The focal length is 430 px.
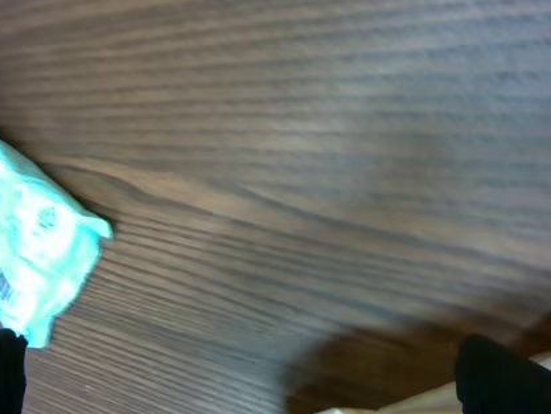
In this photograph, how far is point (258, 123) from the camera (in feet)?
0.593

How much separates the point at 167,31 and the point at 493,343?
0.173 meters

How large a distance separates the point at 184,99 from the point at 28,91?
9.1 cm

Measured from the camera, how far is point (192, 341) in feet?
0.656

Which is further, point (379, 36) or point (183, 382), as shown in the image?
point (183, 382)

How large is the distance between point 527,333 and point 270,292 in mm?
98

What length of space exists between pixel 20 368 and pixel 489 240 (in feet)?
0.503

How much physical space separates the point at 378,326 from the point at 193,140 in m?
0.111

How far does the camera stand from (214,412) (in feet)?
0.657

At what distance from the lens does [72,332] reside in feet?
0.721

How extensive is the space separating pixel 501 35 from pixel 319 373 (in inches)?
5.84

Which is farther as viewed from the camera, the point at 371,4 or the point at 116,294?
the point at 116,294

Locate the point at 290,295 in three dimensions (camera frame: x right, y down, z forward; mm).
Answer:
(6, 38, 184)

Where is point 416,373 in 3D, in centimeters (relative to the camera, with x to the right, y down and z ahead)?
(5.6, 6.6, 17.3)

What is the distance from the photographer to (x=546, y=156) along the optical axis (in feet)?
0.504

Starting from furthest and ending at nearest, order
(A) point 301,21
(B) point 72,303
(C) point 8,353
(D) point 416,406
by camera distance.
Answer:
1. (B) point 72,303
2. (A) point 301,21
3. (D) point 416,406
4. (C) point 8,353

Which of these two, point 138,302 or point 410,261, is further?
point 138,302

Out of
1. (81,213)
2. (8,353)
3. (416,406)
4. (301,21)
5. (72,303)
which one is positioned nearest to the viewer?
(8,353)

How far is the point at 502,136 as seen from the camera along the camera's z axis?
15.7 cm

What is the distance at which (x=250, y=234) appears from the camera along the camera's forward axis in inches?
7.35

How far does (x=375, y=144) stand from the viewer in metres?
0.169

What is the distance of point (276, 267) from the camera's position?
0.185 metres

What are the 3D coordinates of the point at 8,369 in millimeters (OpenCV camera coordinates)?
(-55, 34, 86)
